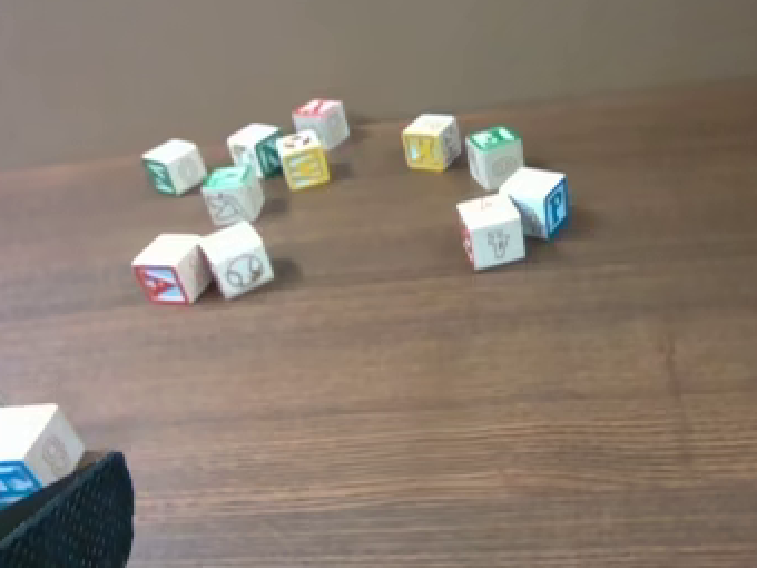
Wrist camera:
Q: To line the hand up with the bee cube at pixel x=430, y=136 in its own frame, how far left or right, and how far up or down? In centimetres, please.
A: 3.8 centimetres left, 7.7 centimetres down
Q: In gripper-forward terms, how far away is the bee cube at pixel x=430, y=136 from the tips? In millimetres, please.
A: roughly 422 millimetres
